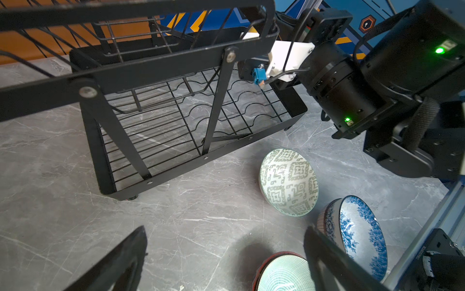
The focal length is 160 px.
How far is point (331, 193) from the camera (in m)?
0.38
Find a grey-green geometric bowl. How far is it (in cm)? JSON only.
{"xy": [290, 181], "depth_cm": 35.7}
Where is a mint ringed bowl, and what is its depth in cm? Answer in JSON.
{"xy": [283, 274], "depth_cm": 26.5}
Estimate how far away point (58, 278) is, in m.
0.23
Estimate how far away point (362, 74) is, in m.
0.19
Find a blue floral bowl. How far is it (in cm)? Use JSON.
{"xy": [360, 237], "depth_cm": 30.8}
